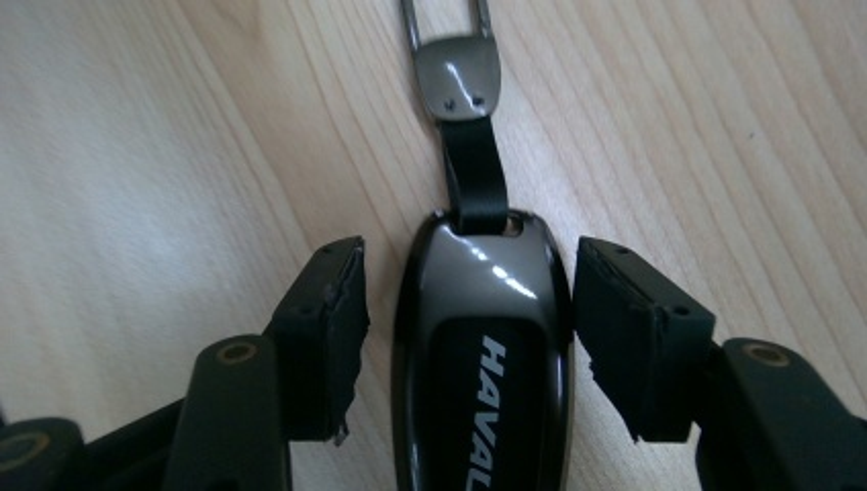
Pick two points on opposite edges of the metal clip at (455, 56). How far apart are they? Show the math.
True size: about 2.0 cm
Edges: (413, 64), (495, 49)
Size in the image = sqrt((495 - 413)^2 + (64 - 49)^2) = 83 px
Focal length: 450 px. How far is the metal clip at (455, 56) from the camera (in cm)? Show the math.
Depth = focal length * true size / size in the image = 450 * 2.0 / 83 = 10.8 cm
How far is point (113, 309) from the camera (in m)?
0.113
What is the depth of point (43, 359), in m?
0.113
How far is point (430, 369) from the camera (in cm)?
10.0
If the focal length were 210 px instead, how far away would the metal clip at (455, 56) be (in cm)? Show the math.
Depth = focal length * true size / size in the image = 210 * 2.0 / 83 = 5.1 cm
